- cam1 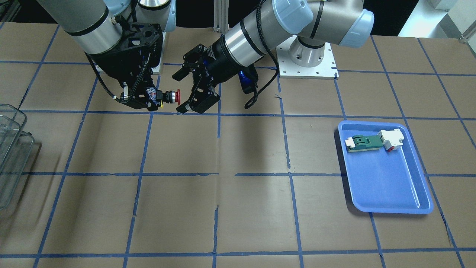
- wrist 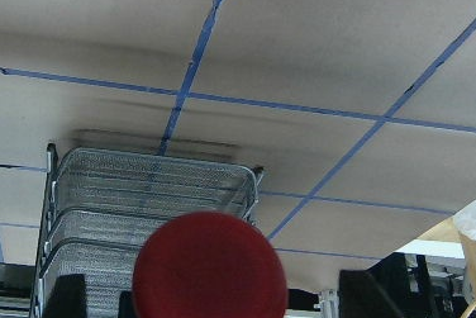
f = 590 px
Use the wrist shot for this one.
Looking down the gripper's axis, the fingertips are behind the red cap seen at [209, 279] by 1.3 in.
